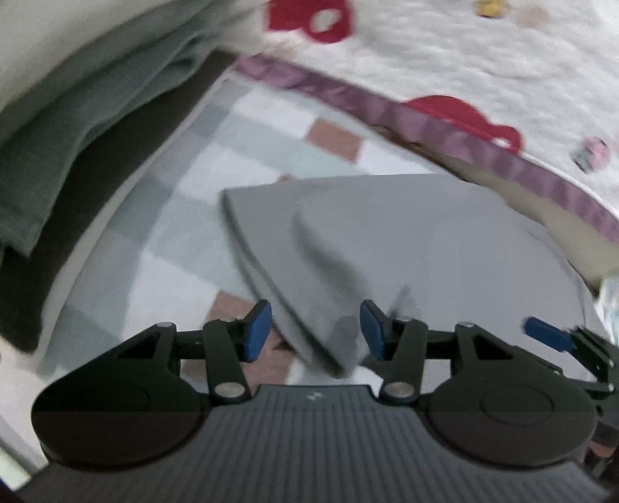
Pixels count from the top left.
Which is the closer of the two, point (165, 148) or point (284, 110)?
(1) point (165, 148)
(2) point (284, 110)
1
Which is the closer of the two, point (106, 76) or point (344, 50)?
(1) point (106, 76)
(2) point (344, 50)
1
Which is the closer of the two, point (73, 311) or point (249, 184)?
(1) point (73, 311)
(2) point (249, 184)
1
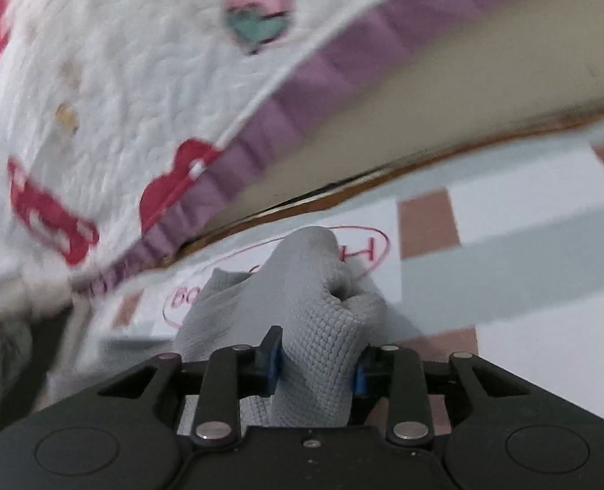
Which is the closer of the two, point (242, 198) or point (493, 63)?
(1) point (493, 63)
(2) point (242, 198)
1
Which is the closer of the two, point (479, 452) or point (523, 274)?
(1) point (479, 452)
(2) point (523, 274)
1
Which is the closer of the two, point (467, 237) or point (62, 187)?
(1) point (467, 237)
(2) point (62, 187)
1
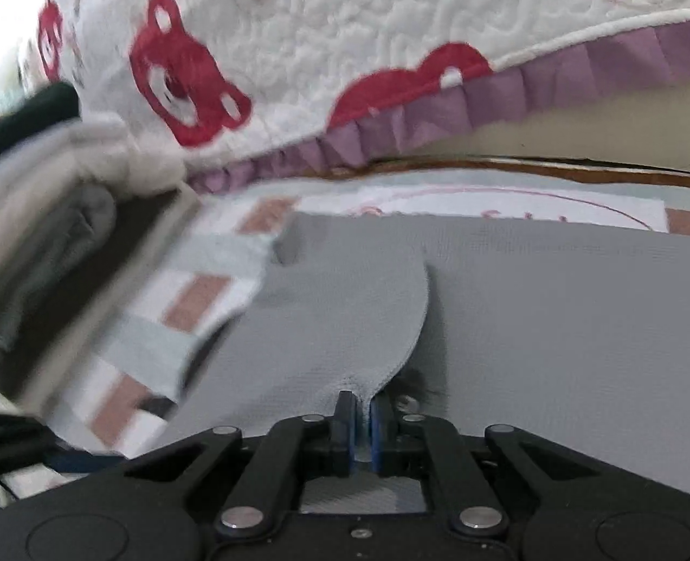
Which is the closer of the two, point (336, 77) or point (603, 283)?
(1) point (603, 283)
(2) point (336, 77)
1
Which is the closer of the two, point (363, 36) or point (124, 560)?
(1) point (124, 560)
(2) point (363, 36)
1
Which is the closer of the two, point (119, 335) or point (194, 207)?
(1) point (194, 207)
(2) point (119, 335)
2
